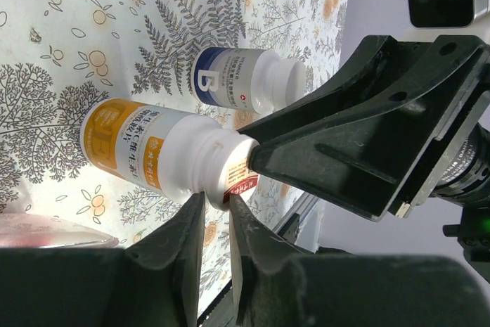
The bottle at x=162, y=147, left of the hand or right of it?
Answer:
Left.
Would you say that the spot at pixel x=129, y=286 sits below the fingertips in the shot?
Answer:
Yes.
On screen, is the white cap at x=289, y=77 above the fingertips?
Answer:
Yes.
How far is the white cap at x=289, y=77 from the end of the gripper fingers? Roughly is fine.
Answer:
~0.12 meters.
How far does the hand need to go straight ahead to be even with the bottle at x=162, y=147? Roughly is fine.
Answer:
~0.02 meters.
